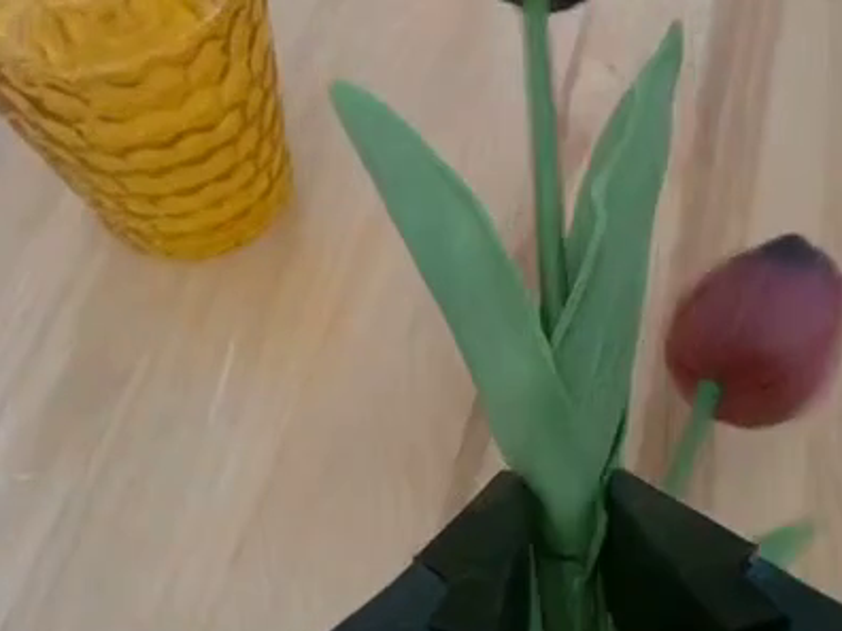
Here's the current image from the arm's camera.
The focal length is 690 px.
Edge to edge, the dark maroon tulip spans 0.034 m.
